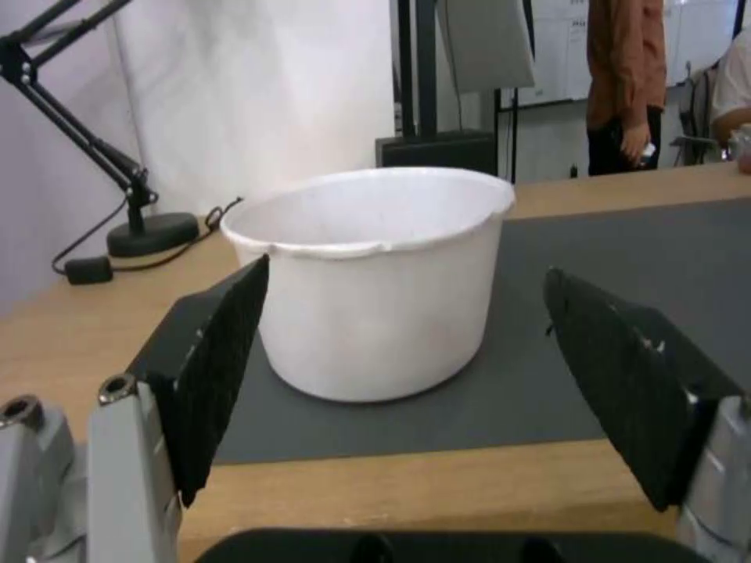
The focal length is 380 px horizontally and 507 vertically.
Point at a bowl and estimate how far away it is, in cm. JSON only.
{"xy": [375, 274], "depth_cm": 21.8}
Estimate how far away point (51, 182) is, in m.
0.734
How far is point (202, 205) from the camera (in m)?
0.817
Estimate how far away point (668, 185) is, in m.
0.674
